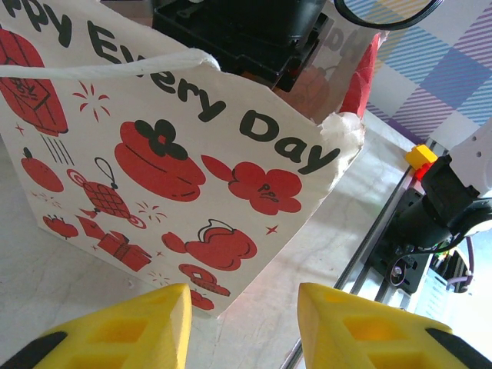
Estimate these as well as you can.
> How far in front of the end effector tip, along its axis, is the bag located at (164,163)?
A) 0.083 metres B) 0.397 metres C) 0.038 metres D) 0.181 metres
A) 0.083 metres
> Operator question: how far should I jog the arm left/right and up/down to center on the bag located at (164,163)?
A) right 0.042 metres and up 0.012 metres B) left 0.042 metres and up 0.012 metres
B) left 0.042 metres and up 0.012 metres
